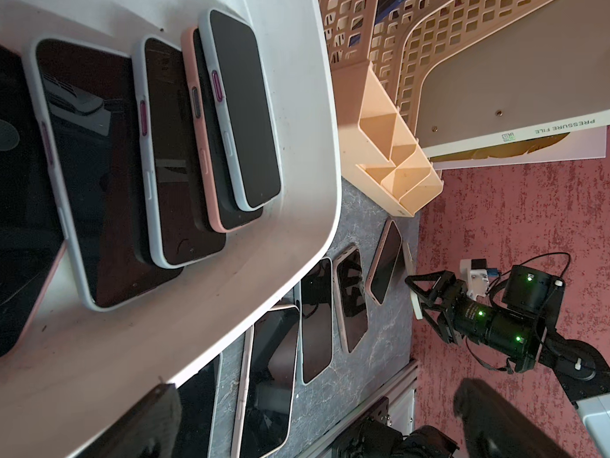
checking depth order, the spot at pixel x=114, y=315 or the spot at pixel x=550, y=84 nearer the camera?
the spot at pixel x=114, y=315
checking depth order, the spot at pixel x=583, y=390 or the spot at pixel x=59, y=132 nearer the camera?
the spot at pixel x=59, y=132
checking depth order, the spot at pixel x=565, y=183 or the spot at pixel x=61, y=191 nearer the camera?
the spot at pixel x=61, y=191
